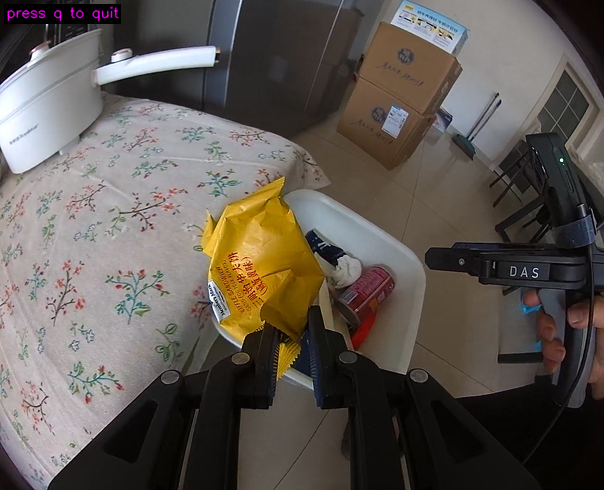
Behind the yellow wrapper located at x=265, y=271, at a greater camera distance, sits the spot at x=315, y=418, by 27.2 cm.
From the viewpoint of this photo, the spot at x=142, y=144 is 22.1 cm away.
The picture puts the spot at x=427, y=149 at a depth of 129.2 cm.
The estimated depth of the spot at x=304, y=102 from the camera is 68.2 cm.
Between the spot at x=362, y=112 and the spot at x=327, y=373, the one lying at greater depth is the spot at x=362, y=112.
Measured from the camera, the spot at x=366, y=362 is 7.2 cm away.
